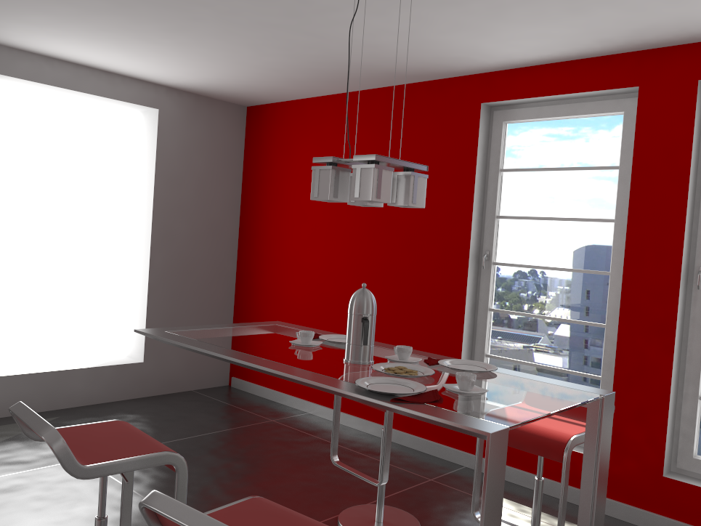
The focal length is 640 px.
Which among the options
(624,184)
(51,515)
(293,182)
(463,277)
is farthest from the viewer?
(293,182)

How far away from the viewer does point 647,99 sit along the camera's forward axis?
356 cm

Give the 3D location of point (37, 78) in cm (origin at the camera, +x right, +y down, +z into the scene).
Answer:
(-223, -131, 457)

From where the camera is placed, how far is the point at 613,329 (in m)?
3.76

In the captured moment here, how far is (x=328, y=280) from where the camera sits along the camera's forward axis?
518 centimetres

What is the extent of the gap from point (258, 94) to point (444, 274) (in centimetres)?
227

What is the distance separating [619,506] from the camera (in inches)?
141

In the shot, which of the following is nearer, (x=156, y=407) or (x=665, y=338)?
(x=665, y=338)

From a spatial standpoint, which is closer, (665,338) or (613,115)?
(665,338)

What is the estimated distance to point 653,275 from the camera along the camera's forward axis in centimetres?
352

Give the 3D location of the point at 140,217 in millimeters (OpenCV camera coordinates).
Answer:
(-1782, -385, 5445)

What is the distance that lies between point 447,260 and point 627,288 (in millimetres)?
1206

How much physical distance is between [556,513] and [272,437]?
6.47ft

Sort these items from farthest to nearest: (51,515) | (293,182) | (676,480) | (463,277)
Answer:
(293,182)
(463,277)
(676,480)
(51,515)

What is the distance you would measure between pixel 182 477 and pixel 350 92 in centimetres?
367

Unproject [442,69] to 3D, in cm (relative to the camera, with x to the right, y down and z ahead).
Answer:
(60, -127, 424)

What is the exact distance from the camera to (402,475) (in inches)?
158

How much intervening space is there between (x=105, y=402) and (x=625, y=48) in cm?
446

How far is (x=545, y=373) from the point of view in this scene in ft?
13.3

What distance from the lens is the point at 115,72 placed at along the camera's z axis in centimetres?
495

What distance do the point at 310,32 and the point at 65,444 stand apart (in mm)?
2671

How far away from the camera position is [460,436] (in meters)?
4.31
